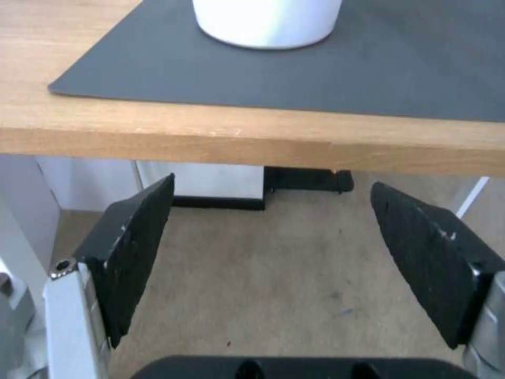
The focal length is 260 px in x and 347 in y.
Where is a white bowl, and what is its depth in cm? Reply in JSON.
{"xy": [258, 24], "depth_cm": 27.2}
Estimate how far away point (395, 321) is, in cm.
94.1
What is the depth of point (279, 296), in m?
0.99
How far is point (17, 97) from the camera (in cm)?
22.7
